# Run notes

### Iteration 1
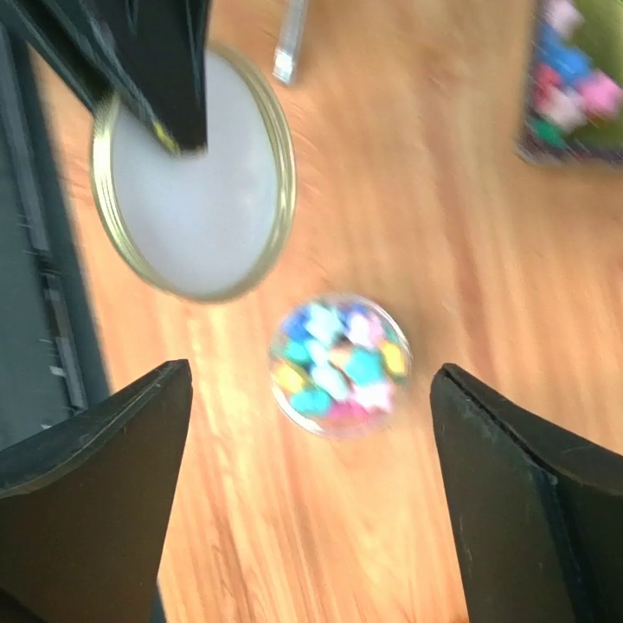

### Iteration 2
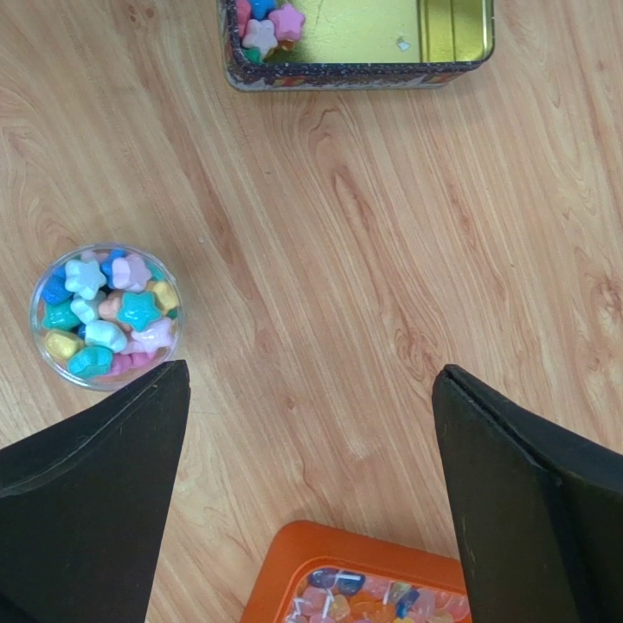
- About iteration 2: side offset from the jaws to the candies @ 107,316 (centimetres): left by 12
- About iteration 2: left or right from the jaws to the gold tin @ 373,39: right
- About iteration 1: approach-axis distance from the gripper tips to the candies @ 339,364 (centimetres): 11
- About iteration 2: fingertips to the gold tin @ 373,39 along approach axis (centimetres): 32
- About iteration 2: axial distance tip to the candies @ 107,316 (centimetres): 12
